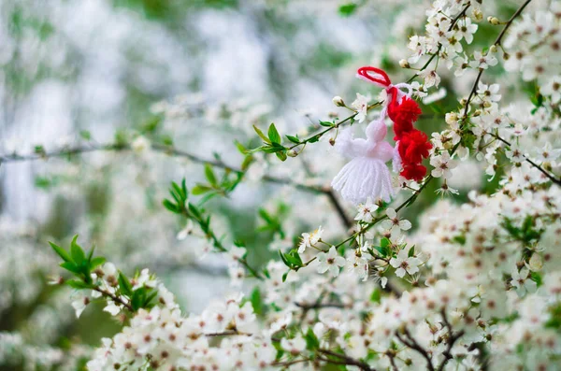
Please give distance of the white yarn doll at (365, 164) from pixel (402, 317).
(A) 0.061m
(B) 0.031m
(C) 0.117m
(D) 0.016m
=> (C) 0.117m
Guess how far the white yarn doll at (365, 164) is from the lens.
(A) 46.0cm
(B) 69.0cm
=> (A) 46.0cm
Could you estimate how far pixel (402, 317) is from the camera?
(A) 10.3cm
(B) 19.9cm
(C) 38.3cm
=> (C) 38.3cm
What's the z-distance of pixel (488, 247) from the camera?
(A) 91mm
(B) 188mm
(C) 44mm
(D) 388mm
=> (D) 388mm
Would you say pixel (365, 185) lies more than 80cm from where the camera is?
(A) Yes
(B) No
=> (B) No
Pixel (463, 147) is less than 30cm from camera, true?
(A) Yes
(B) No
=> (B) No
